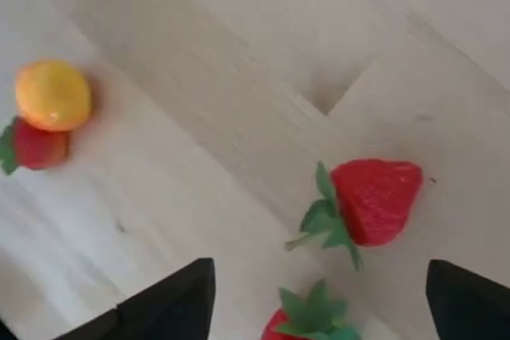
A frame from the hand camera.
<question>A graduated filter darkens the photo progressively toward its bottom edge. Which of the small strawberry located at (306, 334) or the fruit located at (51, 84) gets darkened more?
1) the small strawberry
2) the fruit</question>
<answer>1)</answer>
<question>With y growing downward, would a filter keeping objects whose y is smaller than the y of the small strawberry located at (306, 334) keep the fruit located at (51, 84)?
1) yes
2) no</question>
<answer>1)</answer>
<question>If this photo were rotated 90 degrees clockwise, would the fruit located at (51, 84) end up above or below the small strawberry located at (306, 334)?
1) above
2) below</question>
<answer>1)</answer>
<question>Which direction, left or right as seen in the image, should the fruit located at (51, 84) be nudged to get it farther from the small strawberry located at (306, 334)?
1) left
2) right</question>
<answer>1)</answer>
